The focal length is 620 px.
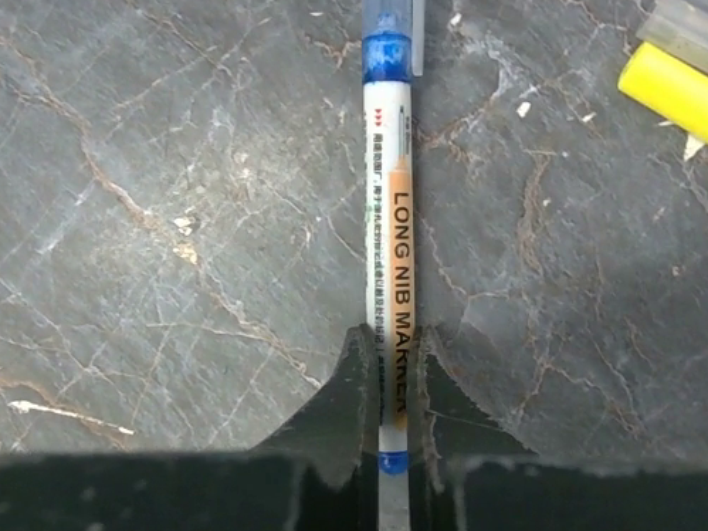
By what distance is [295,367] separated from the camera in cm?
15.7

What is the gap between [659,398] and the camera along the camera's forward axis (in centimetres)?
14.7

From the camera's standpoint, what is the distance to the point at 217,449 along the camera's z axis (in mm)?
161

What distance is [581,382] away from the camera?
0.149 m

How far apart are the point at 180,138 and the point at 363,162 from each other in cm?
4.7

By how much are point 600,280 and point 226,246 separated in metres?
0.094

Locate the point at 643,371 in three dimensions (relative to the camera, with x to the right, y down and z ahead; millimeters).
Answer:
(72, 26, 147)

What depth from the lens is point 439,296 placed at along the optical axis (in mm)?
152

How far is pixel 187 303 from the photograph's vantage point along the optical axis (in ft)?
0.525

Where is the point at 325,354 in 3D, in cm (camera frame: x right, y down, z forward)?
(-0.7, 2.2, 15.6)

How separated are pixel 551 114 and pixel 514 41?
20 millimetres

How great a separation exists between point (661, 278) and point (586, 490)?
13.0cm

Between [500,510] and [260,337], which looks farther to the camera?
[260,337]

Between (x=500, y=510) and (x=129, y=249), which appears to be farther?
(x=129, y=249)

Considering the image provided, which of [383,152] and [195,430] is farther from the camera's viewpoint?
[195,430]

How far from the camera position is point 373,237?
0.142 meters

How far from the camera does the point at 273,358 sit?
15.8cm

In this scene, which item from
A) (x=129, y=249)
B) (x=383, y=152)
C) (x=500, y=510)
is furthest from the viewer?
(x=129, y=249)

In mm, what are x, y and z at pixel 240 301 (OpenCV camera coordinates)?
(-28, 9, 158)

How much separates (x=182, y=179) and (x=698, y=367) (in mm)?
138

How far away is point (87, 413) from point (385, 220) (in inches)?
3.69

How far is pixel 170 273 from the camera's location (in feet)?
0.526

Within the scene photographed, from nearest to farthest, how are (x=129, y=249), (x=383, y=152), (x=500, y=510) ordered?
(x=500, y=510)
(x=383, y=152)
(x=129, y=249)
